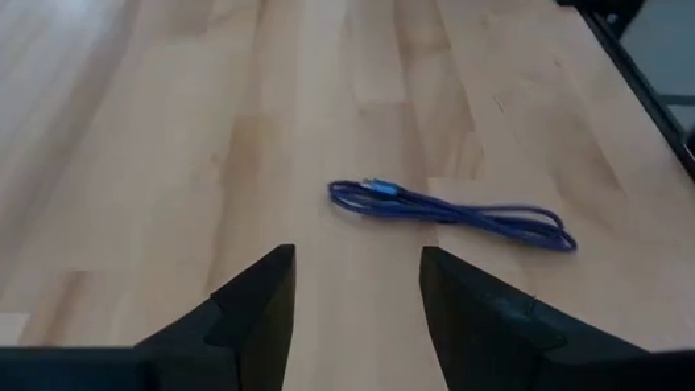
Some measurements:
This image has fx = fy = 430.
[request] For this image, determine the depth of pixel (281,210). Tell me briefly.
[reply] That's 11 inches.
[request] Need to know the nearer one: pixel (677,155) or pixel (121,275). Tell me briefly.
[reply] Pixel (121,275), I think.
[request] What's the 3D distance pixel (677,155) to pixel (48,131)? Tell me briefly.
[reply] ~19 inches
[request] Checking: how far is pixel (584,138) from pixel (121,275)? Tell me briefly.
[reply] Around 14 inches, point to point.
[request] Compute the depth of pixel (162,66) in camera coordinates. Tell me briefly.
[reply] Looks like 14 inches.
